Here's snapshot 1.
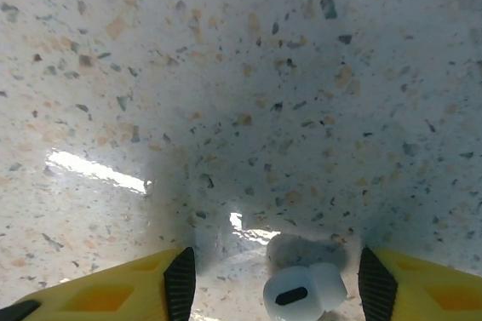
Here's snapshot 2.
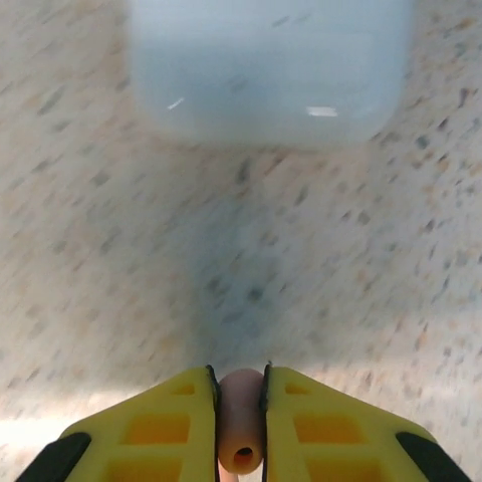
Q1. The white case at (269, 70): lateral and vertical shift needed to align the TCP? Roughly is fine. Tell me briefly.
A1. 5 millimeters right and 69 millimeters up in the gripper frame.

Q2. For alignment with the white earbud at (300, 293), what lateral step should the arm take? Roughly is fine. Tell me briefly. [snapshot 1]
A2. For the white earbud at (300, 293): 6 millimeters right.

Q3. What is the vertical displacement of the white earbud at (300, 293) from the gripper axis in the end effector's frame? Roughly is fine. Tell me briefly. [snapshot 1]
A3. A correction of 3 millimeters down.

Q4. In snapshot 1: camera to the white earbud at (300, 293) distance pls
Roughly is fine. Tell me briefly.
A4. 88 millimeters from the camera.

